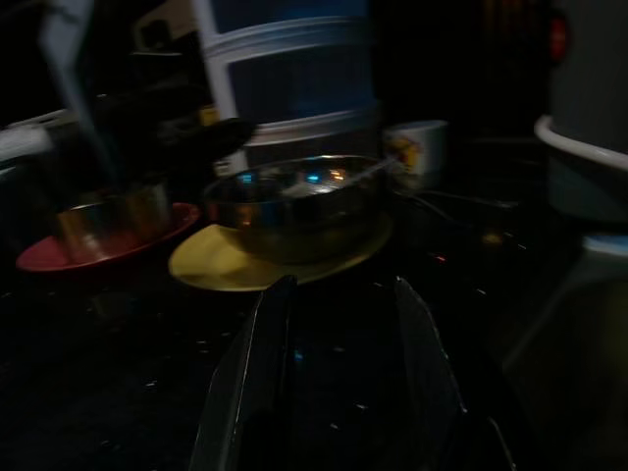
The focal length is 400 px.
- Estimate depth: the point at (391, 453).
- Looks like 166mm.
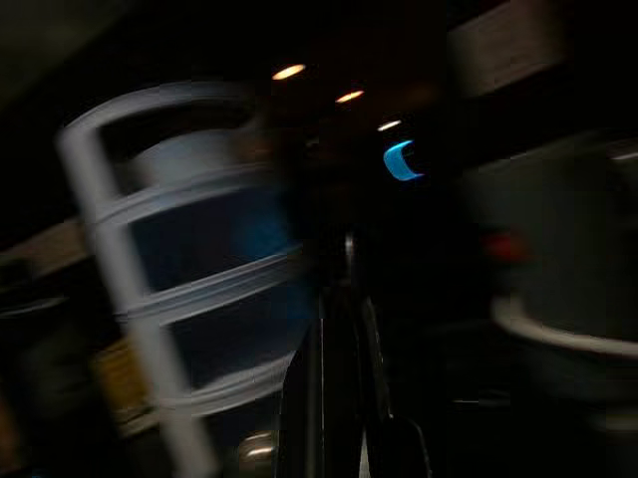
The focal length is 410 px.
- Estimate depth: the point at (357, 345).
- Looks like 81mm.
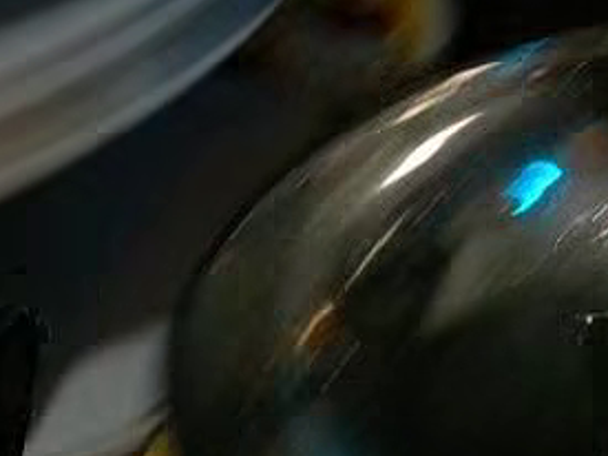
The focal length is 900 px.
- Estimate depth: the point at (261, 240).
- Looks like 184mm.
